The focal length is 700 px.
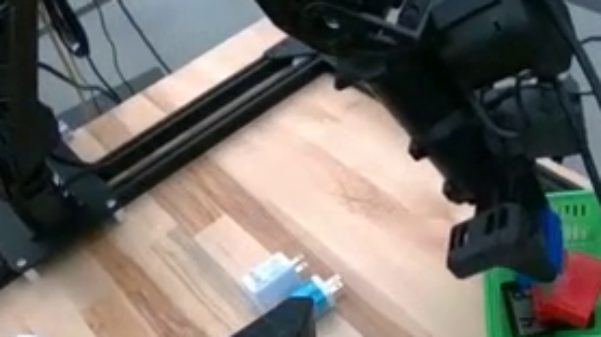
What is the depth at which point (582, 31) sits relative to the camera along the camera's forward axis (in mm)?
2302

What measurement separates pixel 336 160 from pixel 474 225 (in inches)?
13.66

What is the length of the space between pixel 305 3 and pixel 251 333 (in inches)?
14.24

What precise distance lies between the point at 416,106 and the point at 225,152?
0.423 m

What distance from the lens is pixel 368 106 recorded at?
84.0 centimetres

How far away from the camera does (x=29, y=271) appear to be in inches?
30.40

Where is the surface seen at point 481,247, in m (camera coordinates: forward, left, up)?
(0.433, -0.115, -0.050)

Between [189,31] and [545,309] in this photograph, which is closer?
[545,309]

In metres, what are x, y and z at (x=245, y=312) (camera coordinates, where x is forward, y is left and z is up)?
(0.667, 0.050, -0.136)

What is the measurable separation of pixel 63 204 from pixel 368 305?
353 mm

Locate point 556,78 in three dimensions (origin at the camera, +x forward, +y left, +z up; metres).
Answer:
(0.434, -0.163, 0.057)

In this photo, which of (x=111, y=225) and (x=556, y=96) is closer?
(x=556, y=96)

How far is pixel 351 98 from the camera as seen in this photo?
86.2 cm

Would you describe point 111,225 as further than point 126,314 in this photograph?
Yes

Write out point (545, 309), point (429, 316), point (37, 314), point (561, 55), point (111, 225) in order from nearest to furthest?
point (561, 55) < point (545, 309) < point (429, 316) < point (37, 314) < point (111, 225)

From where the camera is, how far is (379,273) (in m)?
0.659

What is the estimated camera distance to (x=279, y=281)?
64.5 centimetres

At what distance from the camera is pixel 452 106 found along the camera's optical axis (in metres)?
0.454

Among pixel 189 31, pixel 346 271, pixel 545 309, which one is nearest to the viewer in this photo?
pixel 545 309

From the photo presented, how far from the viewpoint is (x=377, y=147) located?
785 millimetres

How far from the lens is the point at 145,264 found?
74.7cm

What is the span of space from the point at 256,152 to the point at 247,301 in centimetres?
21.2

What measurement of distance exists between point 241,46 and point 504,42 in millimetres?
629
